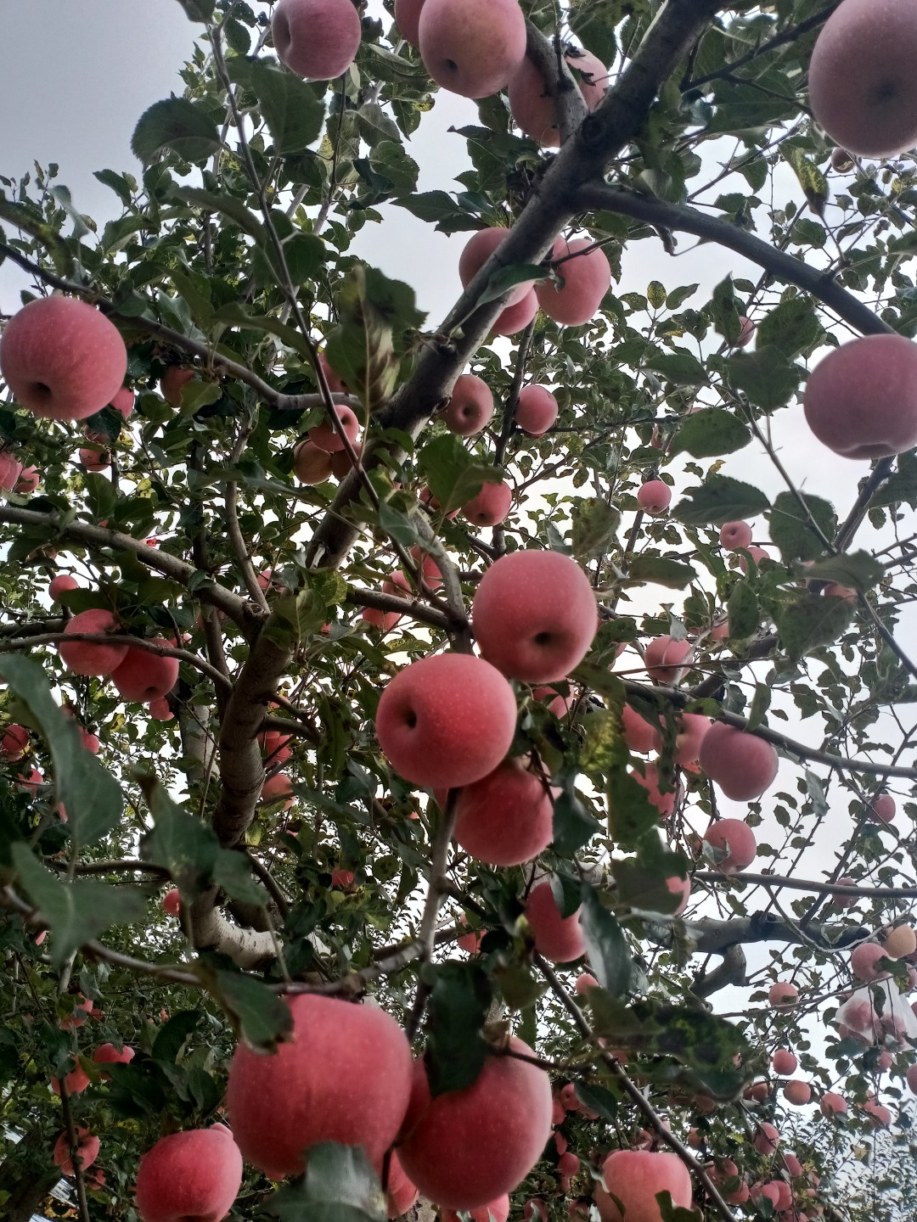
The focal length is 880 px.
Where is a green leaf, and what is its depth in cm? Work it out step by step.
Position in the image: (677, 1043)
Edge pixels: (589, 1003), (750, 1074)
Apparent size = sqrt((750 - 589)^2 + (1074 - 1003)^2) = 176 px
True size ≈ 8.0 cm
Depth = focal length * true size / apparent size = 880 * 8.0 / 176 = 40.0 cm
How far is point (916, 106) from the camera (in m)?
0.556
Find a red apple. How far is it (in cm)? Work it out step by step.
Position in the image: (322, 1086)
Edge pixels: (236, 1138), (402, 1035)
Apparent size = sqrt((402 - 236)^2 + (1138 - 1035)^2) = 195 px
True size ≈ 8.6 cm
Depth = focal length * true size / apparent size = 880 * 8.6 / 195 = 38.8 cm
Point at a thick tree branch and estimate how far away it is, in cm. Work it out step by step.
Position in the image: (739, 246)
Edge pixels: (592, 182), (892, 329)
Apparent size = sqrt((892 - 592)^2 + (329 - 182)^2) = 334 px
True size ≈ 22.1 cm
Depth = focal length * true size / apparent size = 880 * 22.1 / 334 = 58.2 cm
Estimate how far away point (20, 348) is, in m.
0.718
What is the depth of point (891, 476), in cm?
61.2
